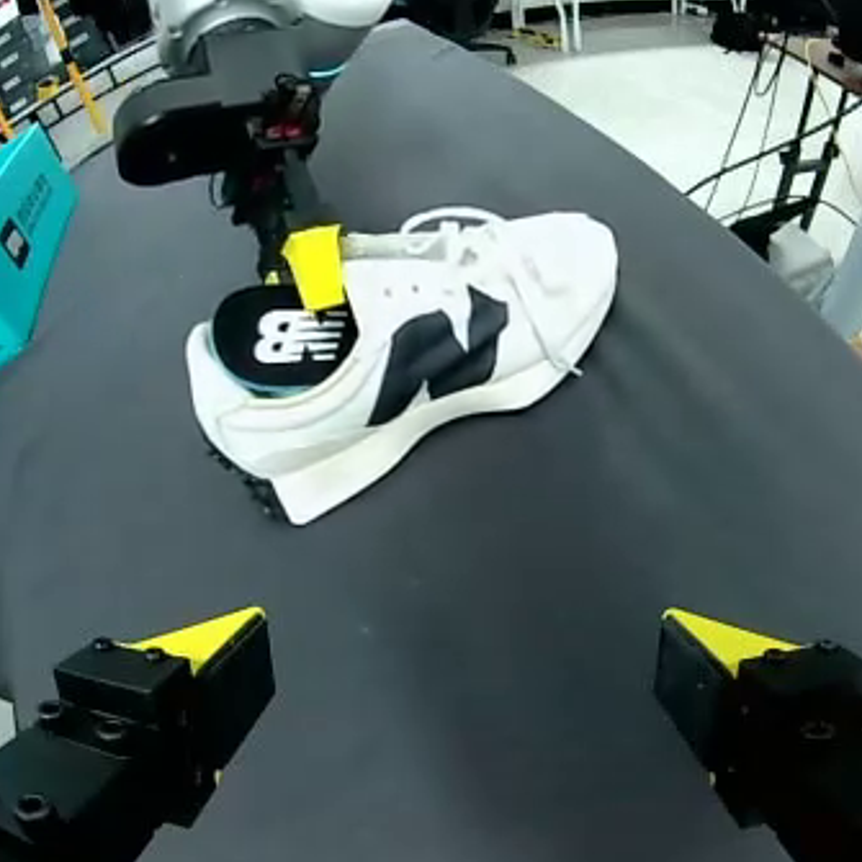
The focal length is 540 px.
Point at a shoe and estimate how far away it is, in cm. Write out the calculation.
Position in the image: (479, 310)
Edges: (356, 234), (452, 419)
Apparent span = √((452 - 356)² + (419 - 234)²) = 208 px
Physical span ≈ 12.0 cm
Distance from the camera = focal length × physical span / apparent span = 540 × 12.0 / 208 = 31.2 cm
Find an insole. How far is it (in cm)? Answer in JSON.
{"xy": [279, 348], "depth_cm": 26.0}
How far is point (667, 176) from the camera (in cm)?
176.5
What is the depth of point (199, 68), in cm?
23.2
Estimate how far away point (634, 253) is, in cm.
40.9
